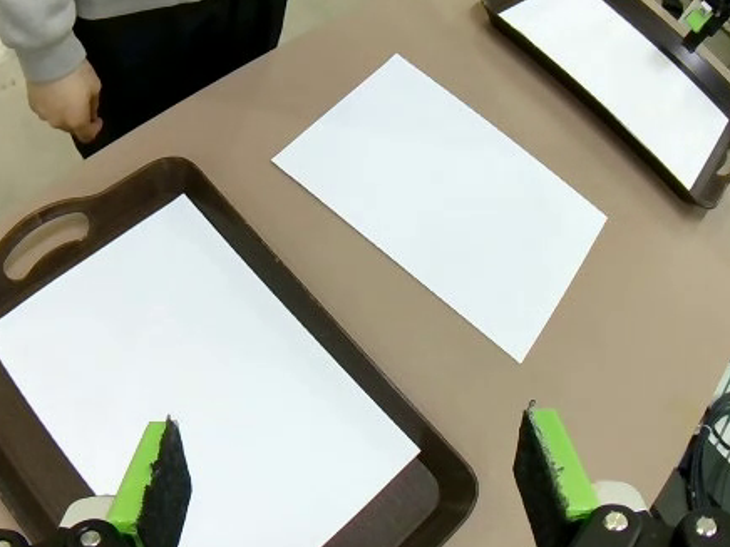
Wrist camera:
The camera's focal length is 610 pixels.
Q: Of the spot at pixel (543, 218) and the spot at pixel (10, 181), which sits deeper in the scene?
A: the spot at pixel (10, 181)
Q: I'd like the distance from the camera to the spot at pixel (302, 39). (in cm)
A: 62.3 cm
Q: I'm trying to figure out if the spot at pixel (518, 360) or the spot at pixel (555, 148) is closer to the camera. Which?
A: the spot at pixel (518, 360)
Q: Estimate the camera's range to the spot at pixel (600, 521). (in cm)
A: 9.5 cm
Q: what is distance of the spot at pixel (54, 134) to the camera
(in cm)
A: 146.8 cm
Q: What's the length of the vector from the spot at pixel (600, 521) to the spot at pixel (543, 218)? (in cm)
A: 53.5 cm
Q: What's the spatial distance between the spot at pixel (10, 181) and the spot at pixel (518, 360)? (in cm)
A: 139.9 cm
